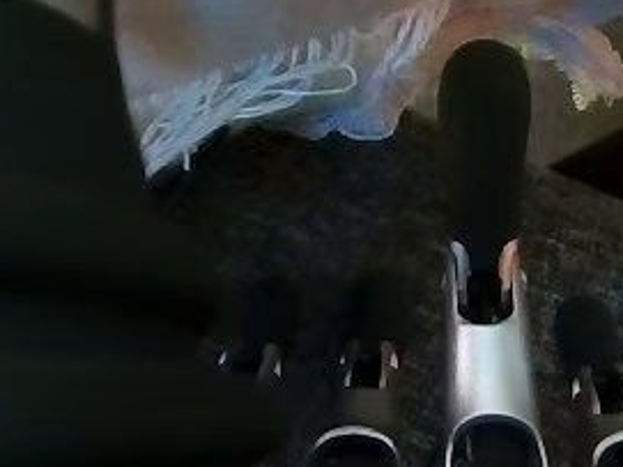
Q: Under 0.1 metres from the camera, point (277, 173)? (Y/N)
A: N
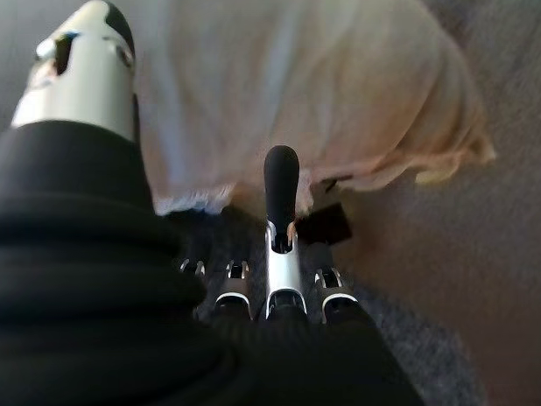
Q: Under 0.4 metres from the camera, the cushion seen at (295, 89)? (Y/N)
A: Y
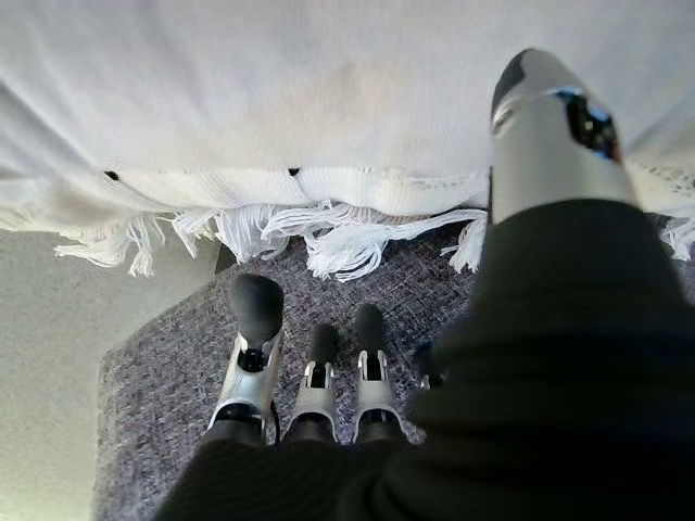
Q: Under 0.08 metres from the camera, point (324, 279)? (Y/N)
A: N
